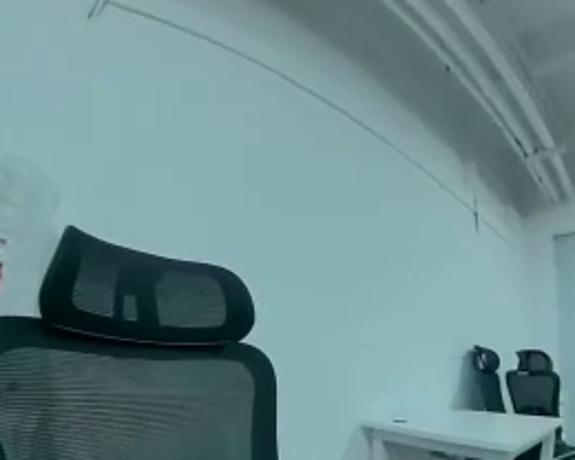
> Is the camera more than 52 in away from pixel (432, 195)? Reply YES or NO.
YES.
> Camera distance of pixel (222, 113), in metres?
Approximately 1.257 m.
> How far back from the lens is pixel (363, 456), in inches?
Approximately 44.6 in.
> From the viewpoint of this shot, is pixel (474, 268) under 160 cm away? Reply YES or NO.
NO.
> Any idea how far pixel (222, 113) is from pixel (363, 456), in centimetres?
Approximately 145.3 cm.
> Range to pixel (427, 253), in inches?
Approximately 72.5 in.
